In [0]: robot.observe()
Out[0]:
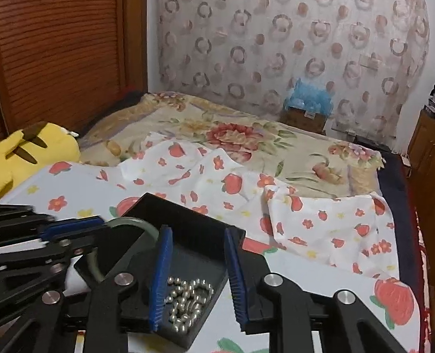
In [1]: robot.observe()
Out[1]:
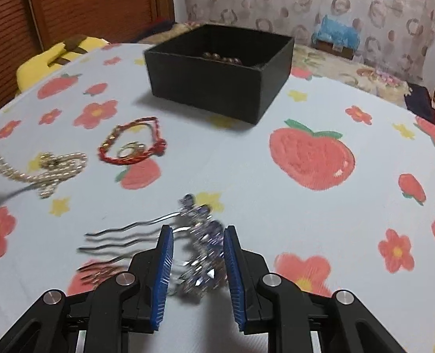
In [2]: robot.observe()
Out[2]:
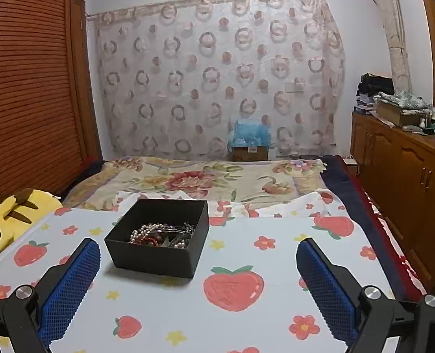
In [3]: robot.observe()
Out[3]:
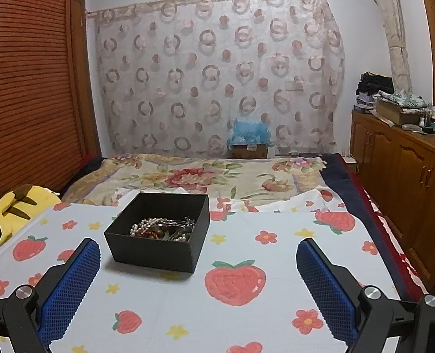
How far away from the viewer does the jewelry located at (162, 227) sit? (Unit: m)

0.37 metres

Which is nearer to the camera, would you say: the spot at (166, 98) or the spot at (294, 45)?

The spot at (294, 45)

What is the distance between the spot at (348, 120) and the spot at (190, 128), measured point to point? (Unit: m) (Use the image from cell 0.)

1.35 metres

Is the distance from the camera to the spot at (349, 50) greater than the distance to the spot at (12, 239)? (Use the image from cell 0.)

Yes

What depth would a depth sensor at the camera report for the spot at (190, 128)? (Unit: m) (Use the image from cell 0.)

1.18 metres

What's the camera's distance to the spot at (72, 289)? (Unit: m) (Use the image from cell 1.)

0.12 metres

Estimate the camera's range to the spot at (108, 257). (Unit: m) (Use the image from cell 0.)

0.24 metres

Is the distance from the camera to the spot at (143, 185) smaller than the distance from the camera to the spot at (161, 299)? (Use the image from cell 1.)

No

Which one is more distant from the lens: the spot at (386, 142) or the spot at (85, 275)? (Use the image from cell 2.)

The spot at (386, 142)

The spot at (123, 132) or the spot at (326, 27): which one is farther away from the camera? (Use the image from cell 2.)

The spot at (123, 132)

